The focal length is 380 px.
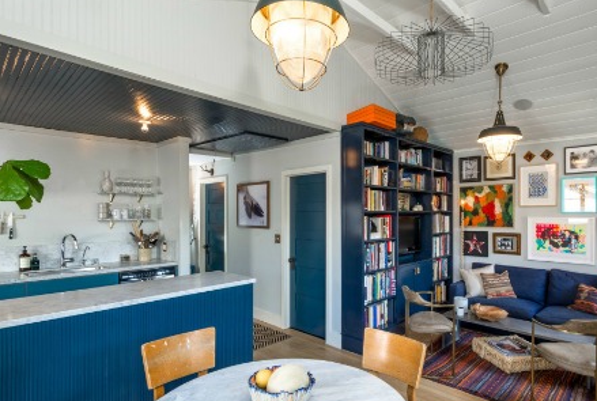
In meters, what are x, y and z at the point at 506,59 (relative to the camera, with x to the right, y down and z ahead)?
(1.97, -1.34, 3.41)

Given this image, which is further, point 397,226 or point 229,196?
point 229,196

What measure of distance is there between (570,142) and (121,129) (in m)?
5.09

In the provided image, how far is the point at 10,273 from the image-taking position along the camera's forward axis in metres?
4.12

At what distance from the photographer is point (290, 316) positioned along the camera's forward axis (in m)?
4.80

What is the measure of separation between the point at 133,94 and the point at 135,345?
1.84m

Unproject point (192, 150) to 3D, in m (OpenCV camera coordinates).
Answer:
(-1.42, -0.69, 5.44)

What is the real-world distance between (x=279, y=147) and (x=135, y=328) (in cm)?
283

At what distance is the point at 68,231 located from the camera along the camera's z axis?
4.59 metres

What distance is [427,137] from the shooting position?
4763mm

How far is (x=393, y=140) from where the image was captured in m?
4.25

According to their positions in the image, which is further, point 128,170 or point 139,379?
point 128,170

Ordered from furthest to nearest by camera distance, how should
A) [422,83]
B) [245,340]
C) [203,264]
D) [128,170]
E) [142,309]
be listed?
[203,264] → [128,170] → [422,83] → [245,340] → [142,309]

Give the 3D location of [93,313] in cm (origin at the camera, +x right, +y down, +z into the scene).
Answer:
(-124, 69, 251)

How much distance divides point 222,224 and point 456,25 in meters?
4.17

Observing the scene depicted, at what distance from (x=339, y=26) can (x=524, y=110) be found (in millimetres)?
3389

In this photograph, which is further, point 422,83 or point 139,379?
point 422,83

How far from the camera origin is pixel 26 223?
14.2 ft

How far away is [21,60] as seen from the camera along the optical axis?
8.24 ft

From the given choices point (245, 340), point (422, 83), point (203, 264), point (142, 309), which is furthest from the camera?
point (203, 264)

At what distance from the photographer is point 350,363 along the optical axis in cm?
366

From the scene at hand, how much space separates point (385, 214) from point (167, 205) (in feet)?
8.88

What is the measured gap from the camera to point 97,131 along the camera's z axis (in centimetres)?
452
